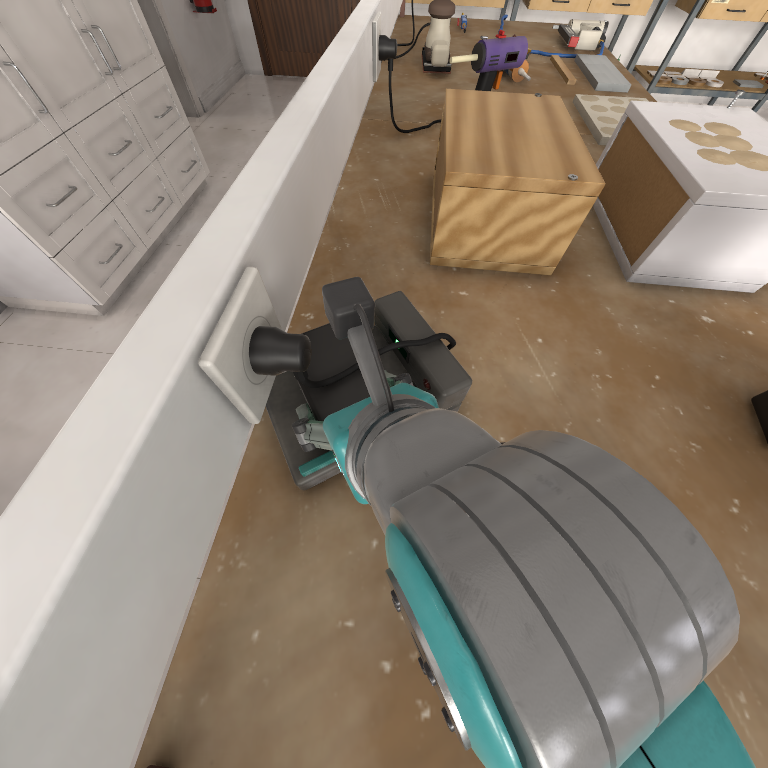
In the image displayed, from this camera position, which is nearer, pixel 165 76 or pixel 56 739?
pixel 56 739

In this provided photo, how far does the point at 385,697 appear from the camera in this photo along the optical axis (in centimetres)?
24.0

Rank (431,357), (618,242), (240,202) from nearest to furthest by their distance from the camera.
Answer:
(240,202)
(431,357)
(618,242)

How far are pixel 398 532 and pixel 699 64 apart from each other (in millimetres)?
5389

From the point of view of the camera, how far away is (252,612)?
265 millimetres

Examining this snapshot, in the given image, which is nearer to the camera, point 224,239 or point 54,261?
point 224,239

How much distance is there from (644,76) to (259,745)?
486.2 cm

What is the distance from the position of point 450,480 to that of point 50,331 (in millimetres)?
2205

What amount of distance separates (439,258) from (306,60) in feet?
14.597

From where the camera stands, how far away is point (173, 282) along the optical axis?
0.189m

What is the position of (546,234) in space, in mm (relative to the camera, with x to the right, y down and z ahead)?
(236, -217, 442)

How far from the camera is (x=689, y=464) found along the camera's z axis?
1.119 feet

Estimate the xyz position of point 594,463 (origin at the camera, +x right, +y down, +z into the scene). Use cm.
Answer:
(5.8, 2.2, 8.4)

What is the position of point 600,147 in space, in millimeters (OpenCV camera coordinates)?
(531, -580, 746)

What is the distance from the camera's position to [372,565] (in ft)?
0.936

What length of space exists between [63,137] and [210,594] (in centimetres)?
194.4

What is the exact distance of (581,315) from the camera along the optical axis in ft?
1.494

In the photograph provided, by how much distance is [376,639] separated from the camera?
258 millimetres

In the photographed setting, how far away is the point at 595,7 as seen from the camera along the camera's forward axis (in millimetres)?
2390

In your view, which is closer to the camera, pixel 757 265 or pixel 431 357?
pixel 431 357

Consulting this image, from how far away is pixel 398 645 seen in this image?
10.08 inches

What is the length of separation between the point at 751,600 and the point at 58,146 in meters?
2.246

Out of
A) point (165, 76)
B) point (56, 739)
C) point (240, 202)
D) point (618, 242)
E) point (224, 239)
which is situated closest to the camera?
point (56, 739)
